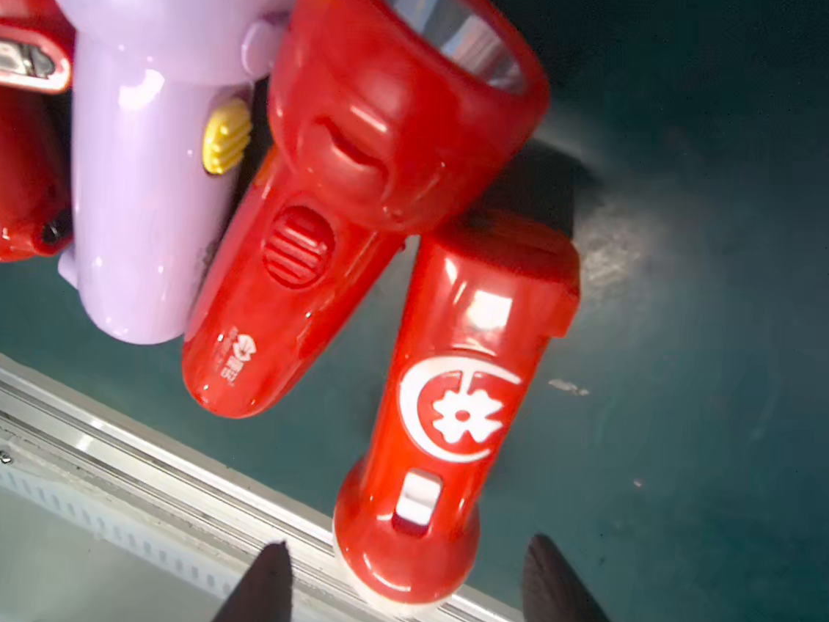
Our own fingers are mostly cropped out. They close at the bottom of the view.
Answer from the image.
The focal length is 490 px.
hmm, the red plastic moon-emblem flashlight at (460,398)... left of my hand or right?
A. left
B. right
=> B
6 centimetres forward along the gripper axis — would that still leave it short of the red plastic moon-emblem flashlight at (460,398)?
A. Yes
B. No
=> B
